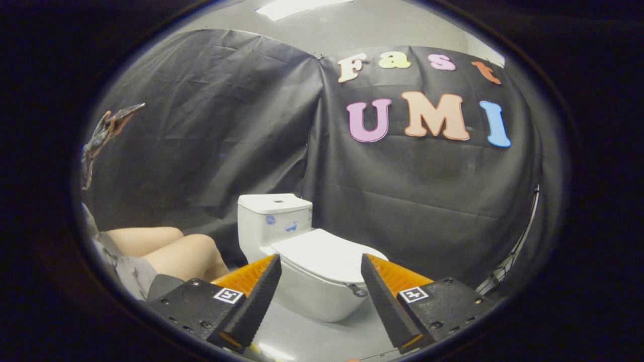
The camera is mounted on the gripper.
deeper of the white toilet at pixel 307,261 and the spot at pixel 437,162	the spot at pixel 437,162
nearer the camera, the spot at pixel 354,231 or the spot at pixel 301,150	the spot at pixel 354,231
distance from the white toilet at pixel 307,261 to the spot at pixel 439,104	1005 mm
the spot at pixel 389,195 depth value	748 mm
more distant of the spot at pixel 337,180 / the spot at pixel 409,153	the spot at pixel 337,180
